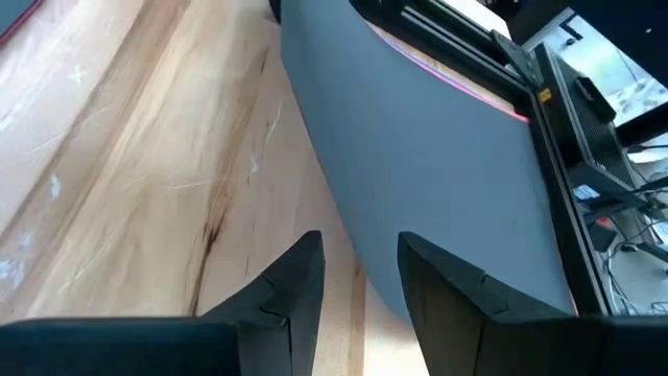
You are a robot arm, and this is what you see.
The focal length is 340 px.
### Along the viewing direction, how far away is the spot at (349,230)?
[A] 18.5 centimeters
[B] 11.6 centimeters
[A]

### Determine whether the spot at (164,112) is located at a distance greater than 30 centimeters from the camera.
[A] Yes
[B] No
[B]

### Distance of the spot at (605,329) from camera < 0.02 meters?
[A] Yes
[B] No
[B]

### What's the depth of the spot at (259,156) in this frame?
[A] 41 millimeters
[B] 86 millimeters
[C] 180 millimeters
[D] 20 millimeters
[C]

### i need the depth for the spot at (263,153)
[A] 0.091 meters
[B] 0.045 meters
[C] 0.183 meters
[C]

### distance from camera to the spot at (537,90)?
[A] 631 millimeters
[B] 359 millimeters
[B]

